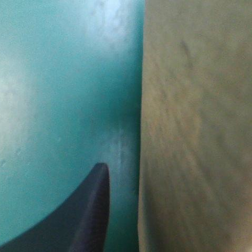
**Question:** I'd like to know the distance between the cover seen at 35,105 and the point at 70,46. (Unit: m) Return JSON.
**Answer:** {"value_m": 0.047}

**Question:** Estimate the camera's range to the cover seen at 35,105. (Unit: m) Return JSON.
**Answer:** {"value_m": 0.182}

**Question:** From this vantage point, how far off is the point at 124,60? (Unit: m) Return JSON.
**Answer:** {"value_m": 0.177}

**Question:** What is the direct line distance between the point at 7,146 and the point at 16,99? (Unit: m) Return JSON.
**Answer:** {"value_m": 0.035}

